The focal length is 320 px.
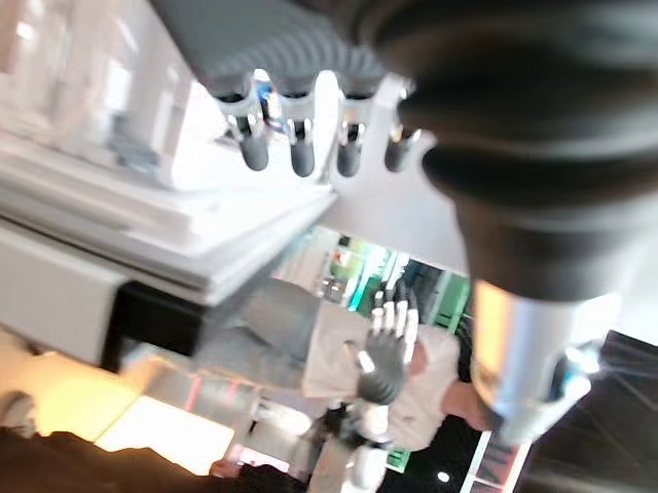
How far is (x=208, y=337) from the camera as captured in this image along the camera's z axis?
0.501 feet

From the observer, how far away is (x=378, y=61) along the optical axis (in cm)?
6.2

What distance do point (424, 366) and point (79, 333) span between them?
35.64 inches

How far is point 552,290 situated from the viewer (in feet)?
0.234

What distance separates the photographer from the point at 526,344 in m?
0.089

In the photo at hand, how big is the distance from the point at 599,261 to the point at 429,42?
0.173 ft

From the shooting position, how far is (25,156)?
18.9cm

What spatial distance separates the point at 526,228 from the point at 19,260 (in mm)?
189

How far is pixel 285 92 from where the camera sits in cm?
13.1

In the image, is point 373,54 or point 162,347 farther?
point 162,347

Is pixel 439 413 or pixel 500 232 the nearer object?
pixel 500 232

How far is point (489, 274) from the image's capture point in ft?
0.256

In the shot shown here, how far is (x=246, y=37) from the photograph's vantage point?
0.229 feet

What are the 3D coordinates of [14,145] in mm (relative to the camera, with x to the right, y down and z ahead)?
(-197, -74, 195)

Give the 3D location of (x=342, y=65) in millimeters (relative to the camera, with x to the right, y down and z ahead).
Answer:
(2, -50, 81)

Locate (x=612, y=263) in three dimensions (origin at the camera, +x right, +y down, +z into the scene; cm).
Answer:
(5.5, 0.0, 6.5)

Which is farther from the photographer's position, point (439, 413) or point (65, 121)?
point (439, 413)

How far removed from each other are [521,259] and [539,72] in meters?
0.037

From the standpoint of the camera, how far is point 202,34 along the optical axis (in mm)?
70

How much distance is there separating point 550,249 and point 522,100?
0.031m

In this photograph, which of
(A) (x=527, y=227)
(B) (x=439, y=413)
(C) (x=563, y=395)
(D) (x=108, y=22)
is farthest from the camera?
(B) (x=439, y=413)

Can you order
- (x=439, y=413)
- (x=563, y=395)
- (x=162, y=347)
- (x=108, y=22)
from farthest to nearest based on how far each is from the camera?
(x=439, y=413)
(x=108, y=22)
(x=162, y=347)
(x=563, y=395)

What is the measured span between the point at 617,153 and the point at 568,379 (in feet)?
0.247
